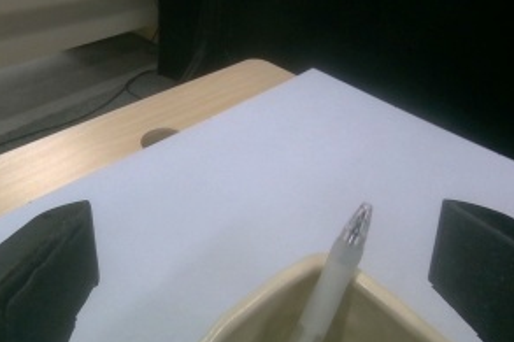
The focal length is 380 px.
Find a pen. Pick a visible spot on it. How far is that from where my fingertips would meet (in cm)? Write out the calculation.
Where the fingertips would meet: at (258, 218), depth ≈ 11.4 cm
Pen: at (346, 251), depth ≈ 14.3 cm
Forward = object depth − fingertip depth = 14.3 − 11.4 = 2.9 cm
Right of the fingertips ≈ 3.5 cm
Down from the fingertips ≈ 1.4 cm
Total distance = √(forward² + right² + down²) = √(2.9² + 3.5² + 1.4²) = 4.8 cm
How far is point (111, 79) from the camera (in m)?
1.769
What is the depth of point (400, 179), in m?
0.370
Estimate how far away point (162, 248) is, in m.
0.285
